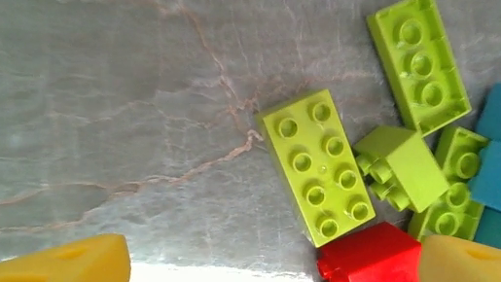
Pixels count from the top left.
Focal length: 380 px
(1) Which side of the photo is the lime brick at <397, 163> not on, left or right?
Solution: Left.
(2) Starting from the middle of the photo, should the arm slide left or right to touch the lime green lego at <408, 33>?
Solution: Right.
